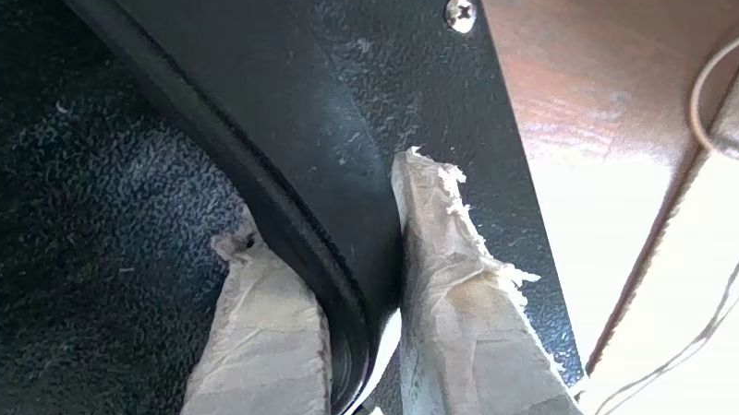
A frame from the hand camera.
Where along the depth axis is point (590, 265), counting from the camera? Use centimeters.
Point (590, 265) sits about 70.0 centimeters away.

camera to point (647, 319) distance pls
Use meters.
Around 0.755 meters.

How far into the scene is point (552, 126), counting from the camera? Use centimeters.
Depth: 58.3 centimeters.

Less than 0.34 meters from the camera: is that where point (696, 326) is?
No

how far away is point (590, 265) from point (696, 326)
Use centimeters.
21.5 centimeters or so.

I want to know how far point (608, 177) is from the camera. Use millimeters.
Around 650 millimeters.

